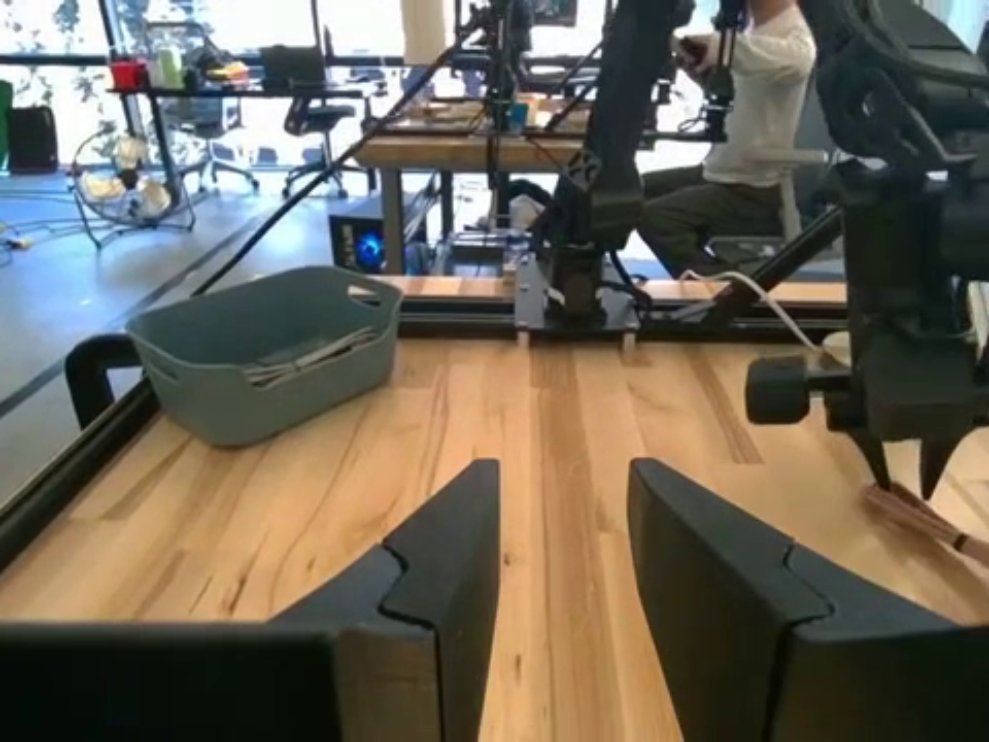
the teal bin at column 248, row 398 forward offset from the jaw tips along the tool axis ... 0.360 metres.
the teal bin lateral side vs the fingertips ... Left.
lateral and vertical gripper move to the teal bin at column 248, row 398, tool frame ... Left: 0.203 metres, then down: 0.127 metres.
